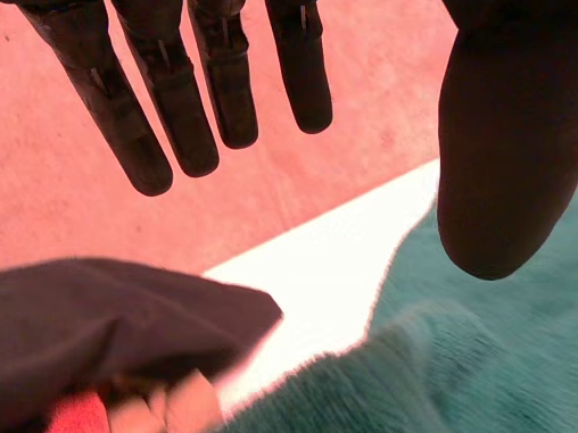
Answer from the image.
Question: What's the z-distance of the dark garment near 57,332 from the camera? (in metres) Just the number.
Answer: 0.264

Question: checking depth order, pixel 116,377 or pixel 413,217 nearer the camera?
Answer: pixel 116,377

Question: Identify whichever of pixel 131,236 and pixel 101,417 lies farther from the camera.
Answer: pixel 131,236

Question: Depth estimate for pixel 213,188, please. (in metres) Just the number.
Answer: 0.659

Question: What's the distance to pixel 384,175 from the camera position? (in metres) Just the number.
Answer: 0.756

